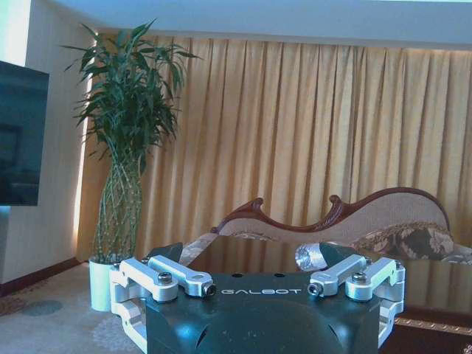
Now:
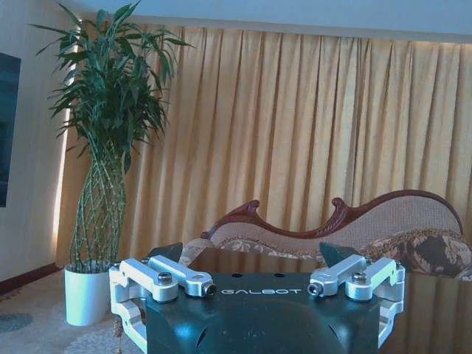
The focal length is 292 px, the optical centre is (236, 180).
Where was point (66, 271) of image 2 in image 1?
[90, 262]
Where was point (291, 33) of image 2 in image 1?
[292, 43]
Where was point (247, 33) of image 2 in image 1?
[250, 43]
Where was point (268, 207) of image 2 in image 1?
[272, 204]
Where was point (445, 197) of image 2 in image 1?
[436, 193]
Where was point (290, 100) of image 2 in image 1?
[291, 105]
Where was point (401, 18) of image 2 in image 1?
[392, 30]
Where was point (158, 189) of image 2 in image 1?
[170, 189]
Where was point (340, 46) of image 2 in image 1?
[337, 54]
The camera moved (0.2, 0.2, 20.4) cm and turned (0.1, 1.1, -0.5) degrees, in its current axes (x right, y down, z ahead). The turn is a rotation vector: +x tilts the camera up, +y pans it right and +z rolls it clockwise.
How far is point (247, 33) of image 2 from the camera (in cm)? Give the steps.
In image 1: (250, 43)
Lens distortion: small
Corrected for the turn = (250, 43) rotated by (-0.1, -1.1, 0.5) degrees = (246, 44)
Disparity in y = 44 - 33 = 11 px
Pixels from centre = 44 - 180 = -136 px
Depth = (focal length * move down - pixels from centre * move ahead) / disparity = (292 * 0.2 - (-136) * 20.4) / 11 = (58.4 - (-2774.4)) / 11 = 2832.8 / 11 = 257.5 cm
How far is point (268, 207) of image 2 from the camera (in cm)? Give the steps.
In image 1: (272, 204)
Lens distortion: small
Corrected for the turn = (272, 204) rotated by (-0.1, -1.1, 0.5) degrees = (266, 205)
Disparity in x = 266 - 268 = -2 px, too small to triangulate
Depth: about 248.3 cm
